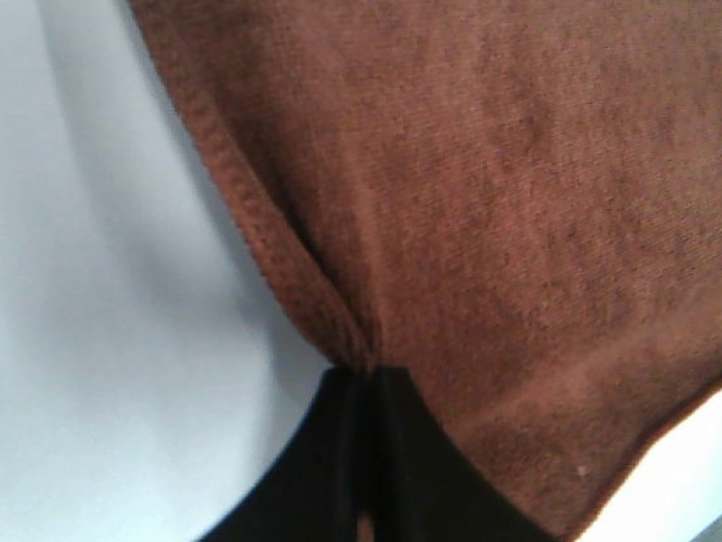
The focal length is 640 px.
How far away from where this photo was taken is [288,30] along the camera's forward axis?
12.5 cm

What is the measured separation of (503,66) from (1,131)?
10.9 centimetres

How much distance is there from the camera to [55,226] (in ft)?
0.379

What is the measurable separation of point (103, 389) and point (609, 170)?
139mm

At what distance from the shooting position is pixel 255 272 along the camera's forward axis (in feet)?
0.455

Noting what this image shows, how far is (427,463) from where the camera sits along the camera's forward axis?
3.36 inches

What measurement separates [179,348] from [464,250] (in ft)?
0.230

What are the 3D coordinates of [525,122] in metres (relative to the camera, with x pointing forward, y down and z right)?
(0.160, -0.037, 0.041)

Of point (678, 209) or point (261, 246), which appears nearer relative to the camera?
point (261, 246)

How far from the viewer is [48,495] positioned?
0.401 ft

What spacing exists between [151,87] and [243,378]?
0.207 feet

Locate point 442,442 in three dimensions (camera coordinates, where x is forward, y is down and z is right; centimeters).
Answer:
(9.1, 2.4, 1.1)

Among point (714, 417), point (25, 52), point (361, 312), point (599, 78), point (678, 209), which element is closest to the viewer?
point (25, 52)

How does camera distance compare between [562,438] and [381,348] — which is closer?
[381,348]

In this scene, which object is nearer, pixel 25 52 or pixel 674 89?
pixel 25 52

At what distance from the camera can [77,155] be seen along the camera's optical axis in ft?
0.379

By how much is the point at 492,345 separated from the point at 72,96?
111mm

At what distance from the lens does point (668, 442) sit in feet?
0.798

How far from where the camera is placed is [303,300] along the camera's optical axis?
132 mm

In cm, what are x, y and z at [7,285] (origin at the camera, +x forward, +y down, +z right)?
(11.3, 0.2, -6.1)

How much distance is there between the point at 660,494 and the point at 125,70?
235 mm

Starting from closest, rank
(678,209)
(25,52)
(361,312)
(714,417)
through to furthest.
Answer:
1. (25,52)
2. (361,312)
3. (678,209)
4. (714,417)

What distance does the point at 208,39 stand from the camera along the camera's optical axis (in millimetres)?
121
